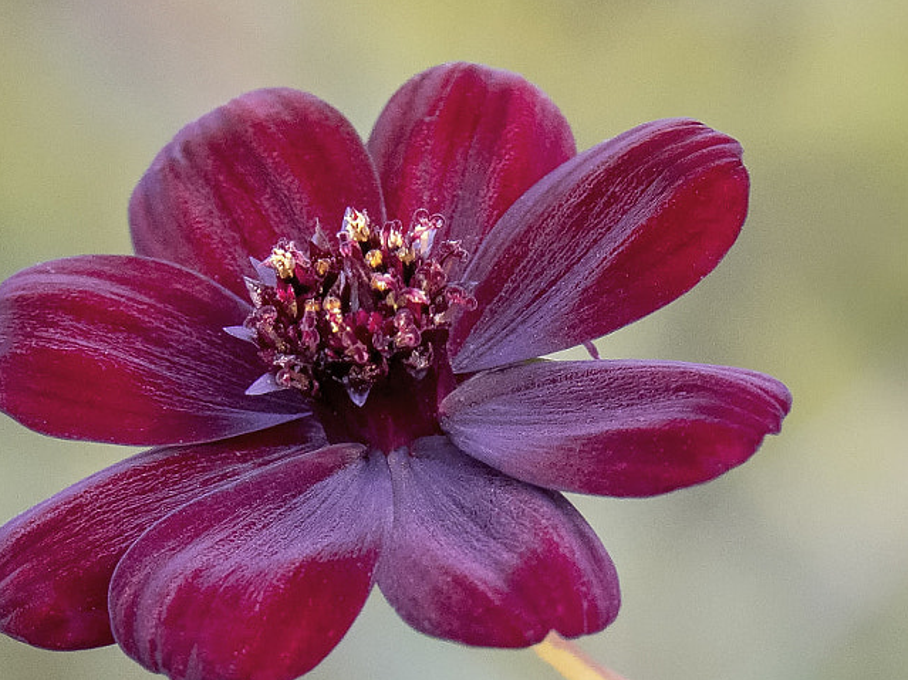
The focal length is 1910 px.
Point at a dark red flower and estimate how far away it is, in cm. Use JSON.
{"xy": [363, 378], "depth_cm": 9.8}
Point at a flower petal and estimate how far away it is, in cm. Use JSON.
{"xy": [613, 420], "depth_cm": 9.1}
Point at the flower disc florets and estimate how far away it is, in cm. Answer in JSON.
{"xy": [353, 305], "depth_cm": 9.9}
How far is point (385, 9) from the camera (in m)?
0.143
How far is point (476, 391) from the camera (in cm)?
10.0
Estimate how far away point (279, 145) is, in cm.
10.4
